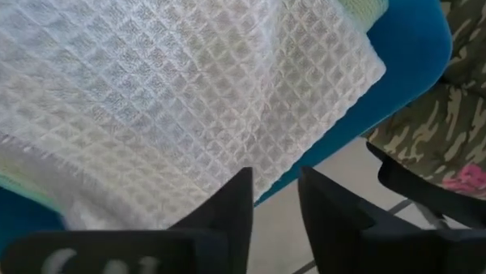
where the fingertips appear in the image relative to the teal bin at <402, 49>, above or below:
below
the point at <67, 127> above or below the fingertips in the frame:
above
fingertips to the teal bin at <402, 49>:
9 centimeters
